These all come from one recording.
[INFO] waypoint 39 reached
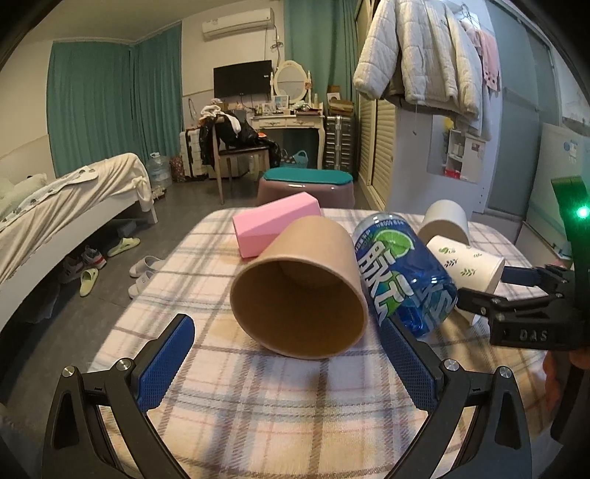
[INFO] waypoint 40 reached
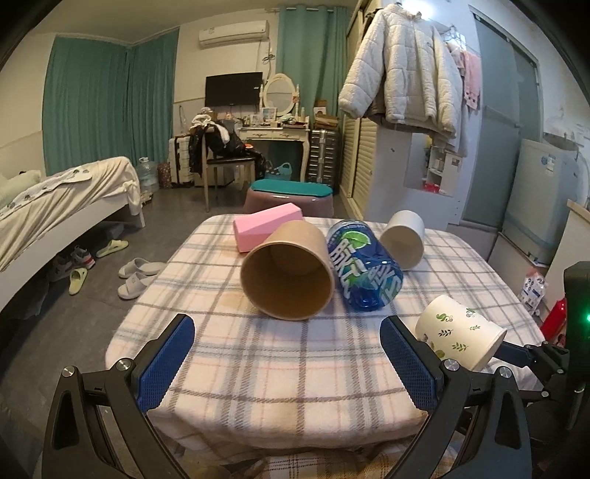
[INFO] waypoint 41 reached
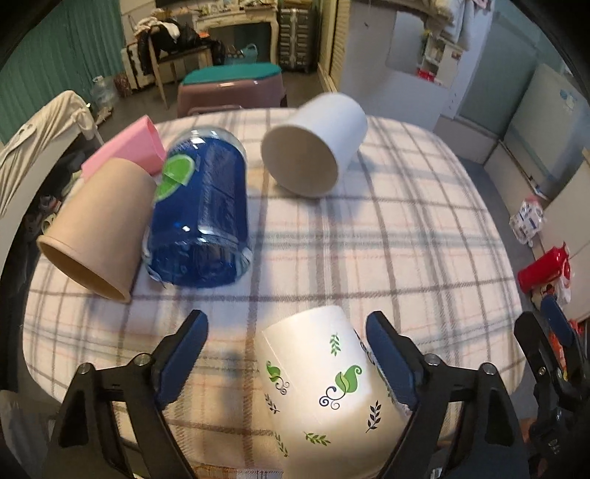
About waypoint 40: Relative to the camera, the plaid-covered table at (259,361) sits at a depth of 18.2 centimeters.
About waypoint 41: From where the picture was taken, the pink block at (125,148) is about 16.9 centimeters away.
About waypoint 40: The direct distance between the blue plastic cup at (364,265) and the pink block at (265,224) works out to 15.7 centimeters.
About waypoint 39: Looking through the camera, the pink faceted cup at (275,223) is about 24.4 centimeters away.
